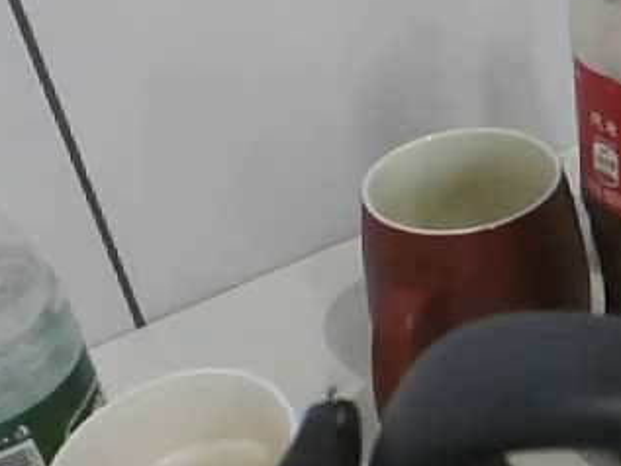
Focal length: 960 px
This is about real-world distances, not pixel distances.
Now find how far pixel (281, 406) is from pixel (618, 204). 0.112 meters.
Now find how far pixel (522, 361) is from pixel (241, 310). 0.393 meters.
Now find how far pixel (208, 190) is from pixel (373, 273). 0.129 meters.
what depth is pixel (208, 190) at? 0.463 meters.
